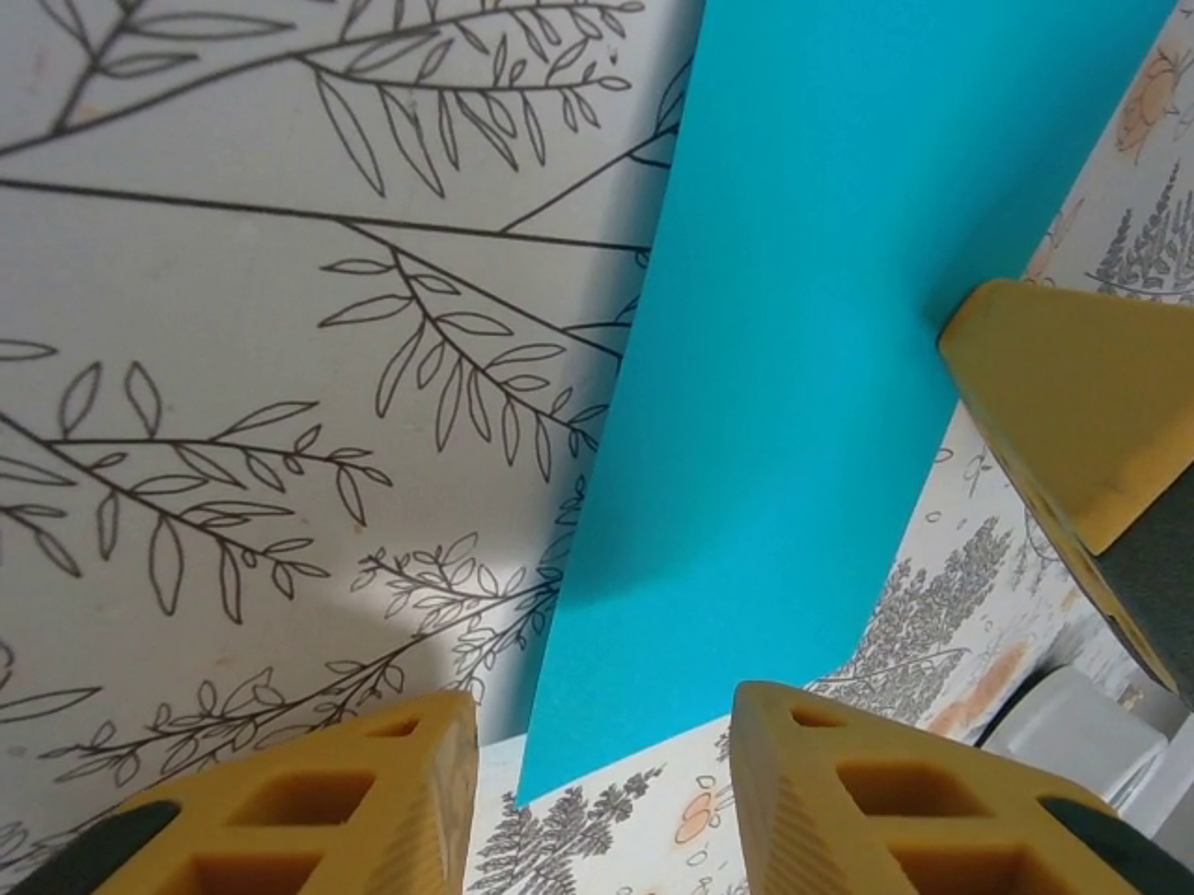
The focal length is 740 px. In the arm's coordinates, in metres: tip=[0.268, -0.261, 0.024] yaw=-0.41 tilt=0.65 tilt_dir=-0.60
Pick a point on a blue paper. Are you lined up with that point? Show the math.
Blue paper: pixel (881, 157)
Going straight down, the gripper lands at: (541, 652)
Error right in the image ≈ 0.057 m
Error up in the image ≈ 0.059 m
Image right, in the arm's axes = (cos(yaw), sin(yaw)) = (cos(-0.41), sin(-0.41)) = (0.917, -0.399)
Image up, in the arm's axes = (-sin(yaw), cos(yaw)) = (0.399, 0.917)
Move = error right · image right + error up · image up = 0.057 · (0.917, -0.399) + 0.059 · (0.399, 0.917) = (0.076, 0.031) m
Target = tip + move = (0.268, -0.261) + (0.076, 0.031) = (0.344, -0.230) m
Distance to move = √(0.076² + 0.031²) = 0.082 m
Lined up (within 0.02 m)? 0.082 ≥ 0.02, so no
